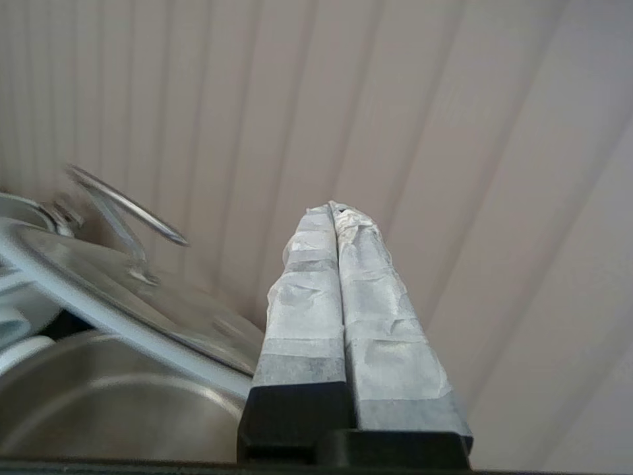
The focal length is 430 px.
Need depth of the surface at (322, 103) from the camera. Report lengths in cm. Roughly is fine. Close to 43 centimetres.
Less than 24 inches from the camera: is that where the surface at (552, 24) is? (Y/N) Y
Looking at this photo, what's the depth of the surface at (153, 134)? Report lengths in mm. Approximately 585 millimetres.
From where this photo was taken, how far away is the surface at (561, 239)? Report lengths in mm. Roughly 349 millimetres.
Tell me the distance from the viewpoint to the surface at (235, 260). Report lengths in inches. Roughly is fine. The surface at (235, 260) sits about 23 inches away.
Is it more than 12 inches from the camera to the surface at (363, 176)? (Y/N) Y
